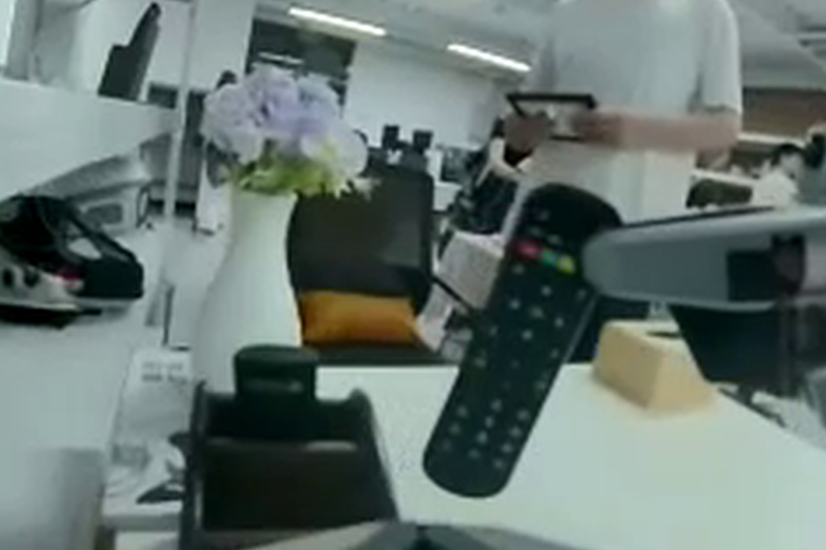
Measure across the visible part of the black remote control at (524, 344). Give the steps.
True size: about 4.4 cm
Endpoints: (473, 324), (564, 360)
Apparent size = sqrt((564 - 473)^2 + (360 - 324)^2) = 98 px
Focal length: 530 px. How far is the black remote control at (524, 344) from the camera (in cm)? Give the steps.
Depth = focal length * true size / apparent size = 530 * 4.4 / 98 = 23.8 cm
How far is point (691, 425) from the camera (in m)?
0.625
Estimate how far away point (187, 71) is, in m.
1.786
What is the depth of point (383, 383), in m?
0.608
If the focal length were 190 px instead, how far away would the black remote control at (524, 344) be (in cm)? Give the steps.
Depth = focal length * true size / apparent size = 190 * 4.4 / 98 = 8.5 cm
